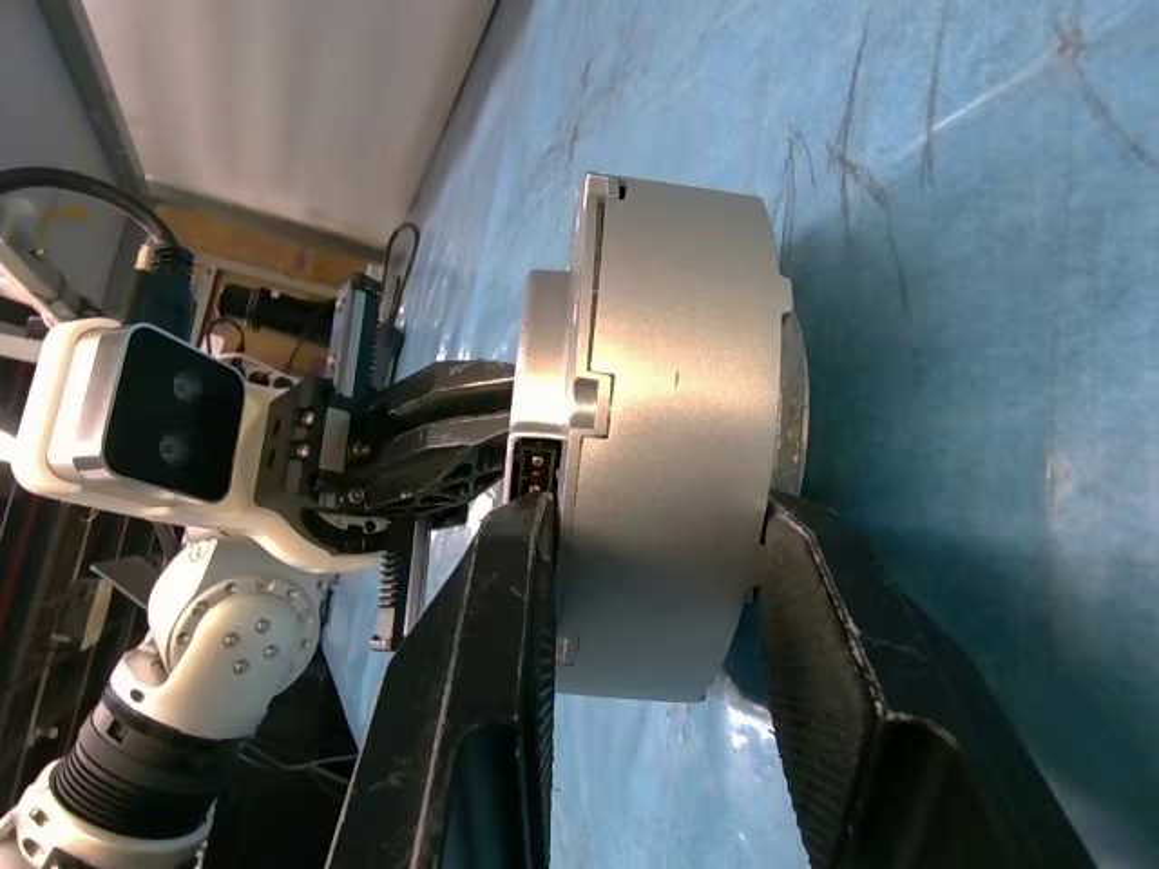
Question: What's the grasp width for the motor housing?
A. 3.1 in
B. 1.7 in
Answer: B

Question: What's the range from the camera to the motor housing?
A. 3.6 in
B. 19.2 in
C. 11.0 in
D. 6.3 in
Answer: A

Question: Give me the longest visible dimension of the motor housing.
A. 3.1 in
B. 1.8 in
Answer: A

